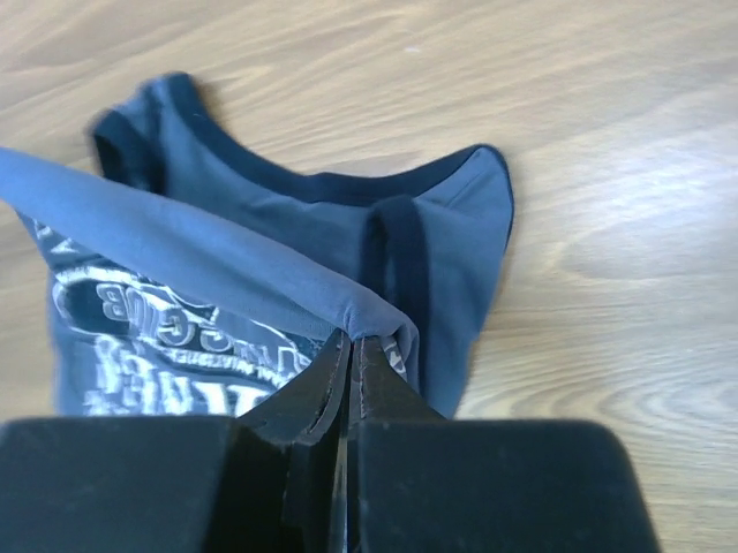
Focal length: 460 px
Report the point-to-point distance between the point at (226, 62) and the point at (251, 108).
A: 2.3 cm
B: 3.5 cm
B
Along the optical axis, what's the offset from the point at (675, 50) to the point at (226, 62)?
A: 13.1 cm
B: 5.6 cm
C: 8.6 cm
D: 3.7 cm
C
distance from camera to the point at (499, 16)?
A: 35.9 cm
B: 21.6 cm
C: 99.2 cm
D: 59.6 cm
B
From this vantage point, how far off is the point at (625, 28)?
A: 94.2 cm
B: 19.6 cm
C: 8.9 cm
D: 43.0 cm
B
